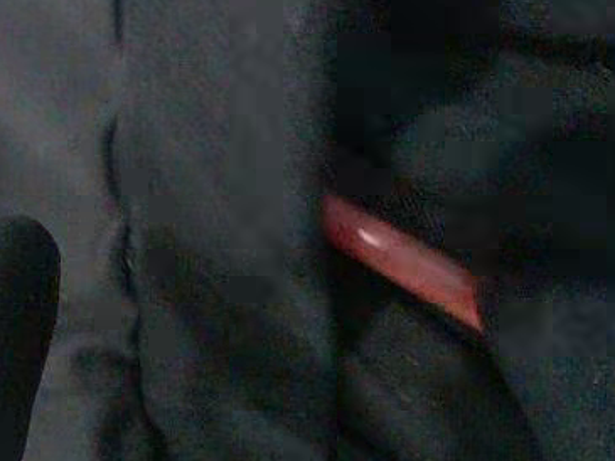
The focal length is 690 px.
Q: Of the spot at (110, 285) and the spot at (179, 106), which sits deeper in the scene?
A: The spot at (110, 285).
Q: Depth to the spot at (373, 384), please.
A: 12.1 centimetres.
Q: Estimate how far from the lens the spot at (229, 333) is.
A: 11.6 centimetres.
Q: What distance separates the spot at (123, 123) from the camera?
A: 10.9 centimetres.
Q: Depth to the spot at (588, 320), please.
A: 7.7 centimetres.
